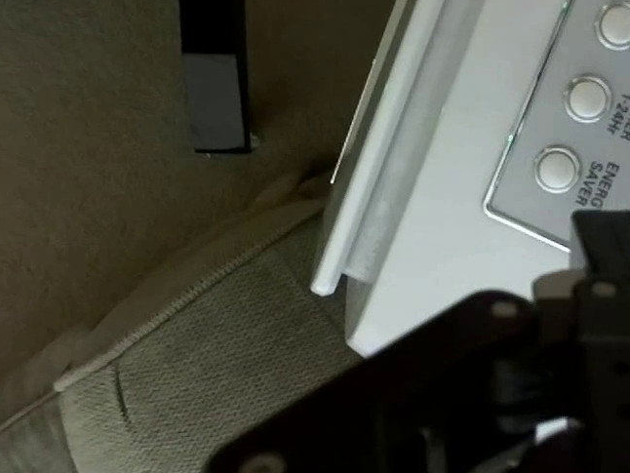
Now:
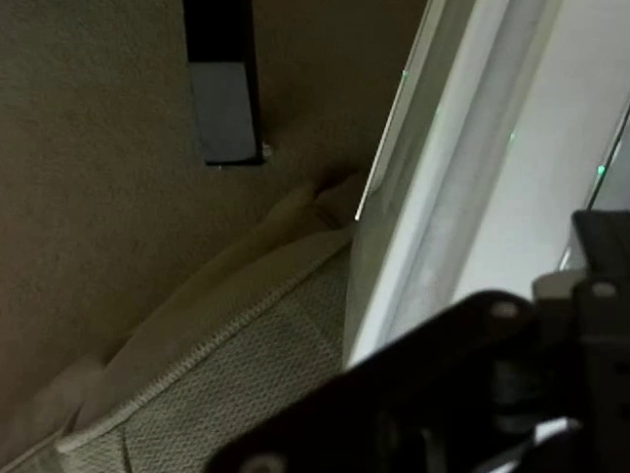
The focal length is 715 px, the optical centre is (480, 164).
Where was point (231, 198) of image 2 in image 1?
[219, 186]
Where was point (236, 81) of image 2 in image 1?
[227, 72]
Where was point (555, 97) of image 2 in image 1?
[485, 56]
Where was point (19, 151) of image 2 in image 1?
[14, 136]
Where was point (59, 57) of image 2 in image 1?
[57, 45]
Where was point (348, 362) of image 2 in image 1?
[316, 278]
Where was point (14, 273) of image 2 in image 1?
[4, 254]
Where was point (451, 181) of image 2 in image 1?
[403, 127]
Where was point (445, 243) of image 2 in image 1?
[398, 179]
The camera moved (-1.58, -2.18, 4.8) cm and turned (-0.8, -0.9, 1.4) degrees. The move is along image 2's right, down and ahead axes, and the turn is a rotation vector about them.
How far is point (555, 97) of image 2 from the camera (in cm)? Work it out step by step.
In image 1: (485, 56)
Lens distortion: small
Without the rotation = (485, 56) rotated by (0.8, 0.9, -1.4) degrees = (493, 46)
Parallax in x = 493 − 555 = -62 px
Pixels from centre = 493 − 480 = 13 px
Depth = (focal length × move right − pixels from centre × move ahead) / parallax = (715 × (-1.58) − 13 × 4.8) / (-62) = (-1129.7 − 62.4) / (-62) = -1192.1 / (-62) = 19.2 cm
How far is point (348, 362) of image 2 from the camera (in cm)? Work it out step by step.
In image 1: (316, 278)
Lens distortion: small
Without the rotation = (316, 278) rotated by (0.8, 0.9, -1.4) degrees = (331, 271)
Parallax in y = 271 − 362 = -91 px
Pixels from centre = 271 − 164 = 107 px
Depth = (focal length × move down − pixels from centre × move ahead) / parallax = (715 × (-2.18) − 107 × 4.8) / (-91) = (-1558.7 − 513.6) / (-91) = -2072.3 / (-91) = 22.8 cm
